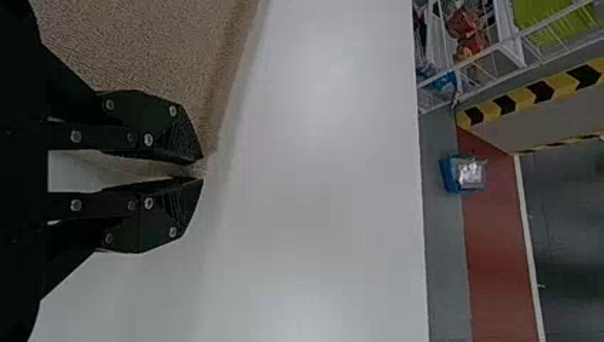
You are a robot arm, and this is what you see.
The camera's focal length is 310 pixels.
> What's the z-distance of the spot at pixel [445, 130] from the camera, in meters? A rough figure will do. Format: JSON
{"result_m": 1.99}
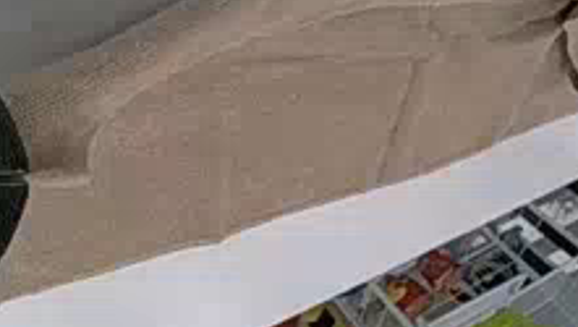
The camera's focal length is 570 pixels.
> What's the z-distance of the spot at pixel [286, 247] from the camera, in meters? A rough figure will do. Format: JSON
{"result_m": 0.59}
